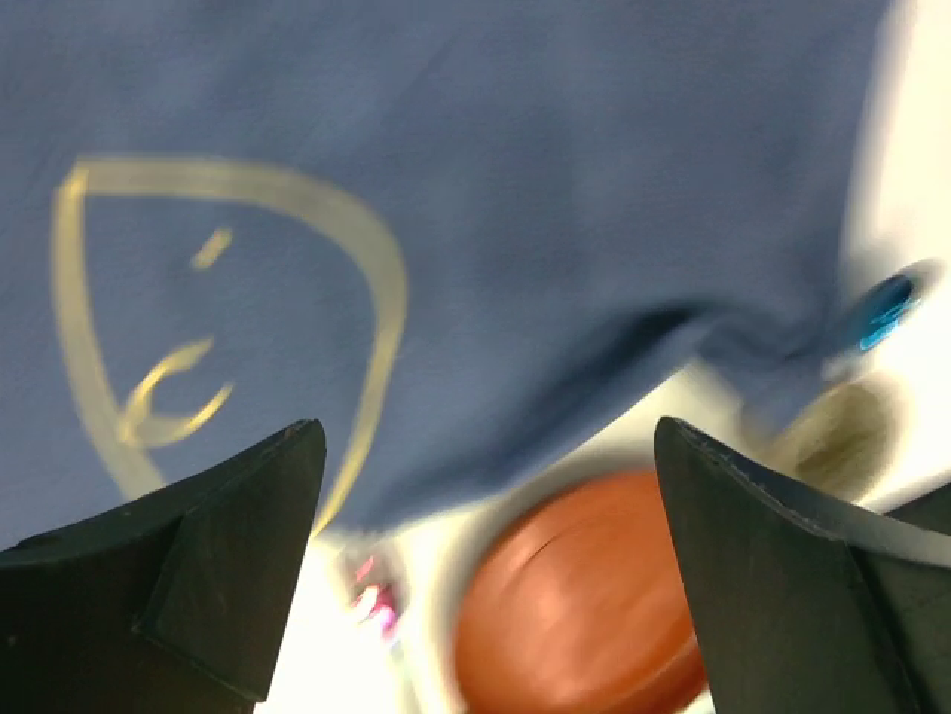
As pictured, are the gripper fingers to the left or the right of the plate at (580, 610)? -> Left.
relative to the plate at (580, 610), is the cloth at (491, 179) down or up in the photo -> Up.
